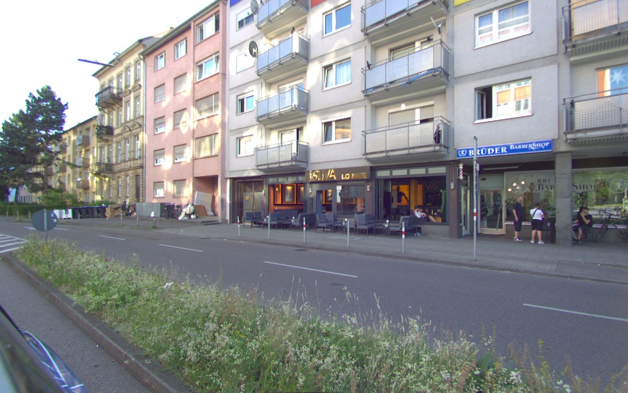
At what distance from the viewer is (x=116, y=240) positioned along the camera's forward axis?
591 inches

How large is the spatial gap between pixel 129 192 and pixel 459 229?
3175cm

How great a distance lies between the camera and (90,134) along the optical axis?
42.1 meters

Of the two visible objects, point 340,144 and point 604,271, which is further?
point 340,144

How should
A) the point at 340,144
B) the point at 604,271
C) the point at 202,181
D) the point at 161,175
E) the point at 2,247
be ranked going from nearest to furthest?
the point at 604,271 < the point at 2,247 < the point at 340,144 < the point at 202,181 < the point at 161,175

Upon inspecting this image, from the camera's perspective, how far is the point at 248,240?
14.2 meters

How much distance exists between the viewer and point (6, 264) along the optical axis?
26.3ft

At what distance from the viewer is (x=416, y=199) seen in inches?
754

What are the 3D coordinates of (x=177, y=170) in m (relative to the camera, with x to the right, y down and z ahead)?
(-11.20, -2.02, 27.66)

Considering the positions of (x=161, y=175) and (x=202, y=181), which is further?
(x=161, y=175)

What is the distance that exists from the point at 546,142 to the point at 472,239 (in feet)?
13.9

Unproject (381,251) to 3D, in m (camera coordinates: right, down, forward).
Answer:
(2.32, 1.75, 10.52)

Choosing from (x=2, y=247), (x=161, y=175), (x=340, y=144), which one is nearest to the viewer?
(x=2, y=247)

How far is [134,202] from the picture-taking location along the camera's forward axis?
32.9 m

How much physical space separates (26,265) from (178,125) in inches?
882

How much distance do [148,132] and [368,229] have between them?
85.1ft

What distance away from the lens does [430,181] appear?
20.1 metres

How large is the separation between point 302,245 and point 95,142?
40.0 m

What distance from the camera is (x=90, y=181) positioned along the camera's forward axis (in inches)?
1645

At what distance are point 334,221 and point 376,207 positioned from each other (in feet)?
7.51

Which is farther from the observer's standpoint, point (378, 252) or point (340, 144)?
point (340, 144)

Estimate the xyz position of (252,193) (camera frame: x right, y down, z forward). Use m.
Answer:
(-4.19, -0.11, 23.92)

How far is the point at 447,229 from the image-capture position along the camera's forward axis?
526 inches
